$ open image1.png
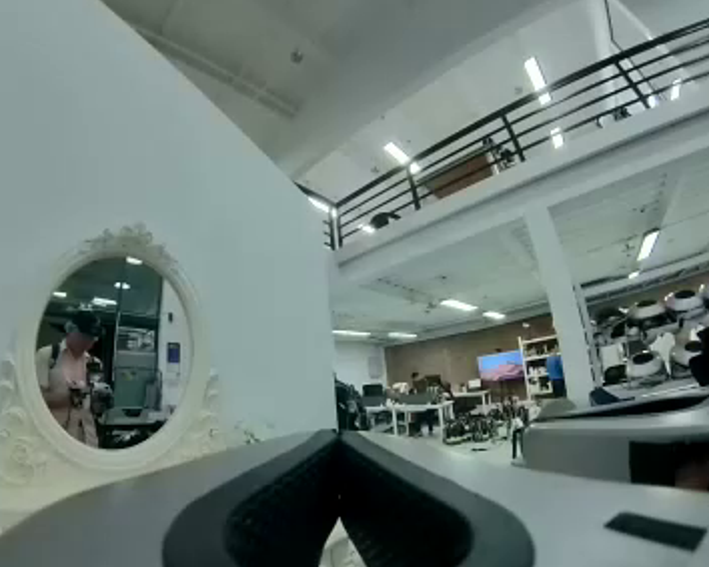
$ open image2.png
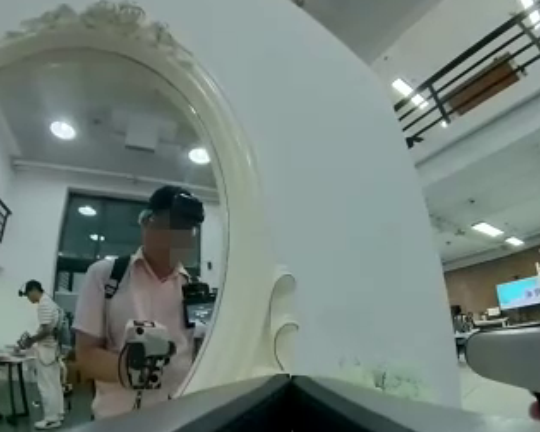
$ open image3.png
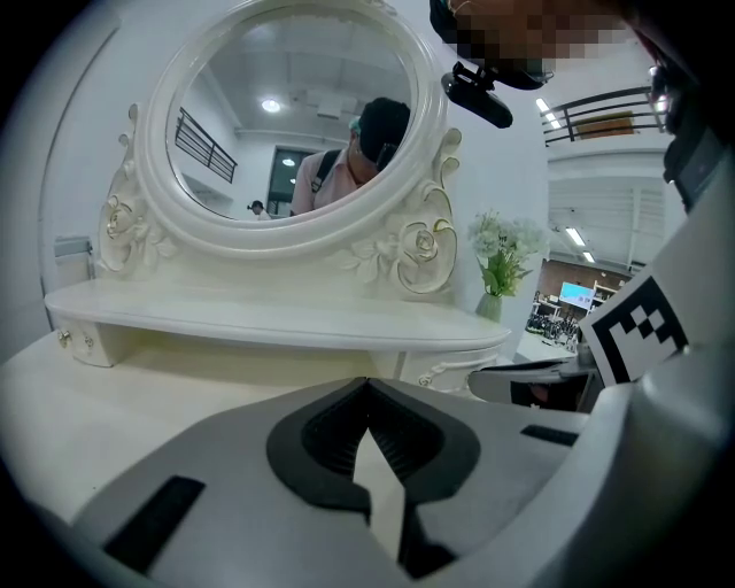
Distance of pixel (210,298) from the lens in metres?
0.2m.
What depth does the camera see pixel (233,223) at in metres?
0.2m.
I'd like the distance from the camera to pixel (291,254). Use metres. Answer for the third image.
0.2m.
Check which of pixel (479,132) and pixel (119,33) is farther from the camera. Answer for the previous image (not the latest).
Pixel (479,132).
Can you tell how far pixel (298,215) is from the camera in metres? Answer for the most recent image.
0.2m.
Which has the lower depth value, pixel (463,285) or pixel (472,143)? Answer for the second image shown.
Pixel (472,143).
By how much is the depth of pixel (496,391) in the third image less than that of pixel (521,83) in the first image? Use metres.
4.0m.
